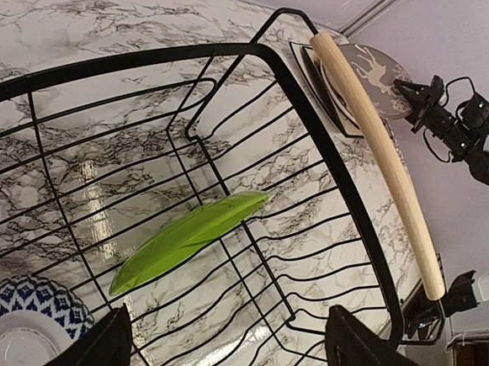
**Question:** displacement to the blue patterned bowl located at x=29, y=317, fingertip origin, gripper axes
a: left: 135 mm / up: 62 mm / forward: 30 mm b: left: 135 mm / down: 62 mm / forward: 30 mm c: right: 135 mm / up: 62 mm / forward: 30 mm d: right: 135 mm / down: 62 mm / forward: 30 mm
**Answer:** b: left: 135 mm / down: 62 mm / forward: 30 mm

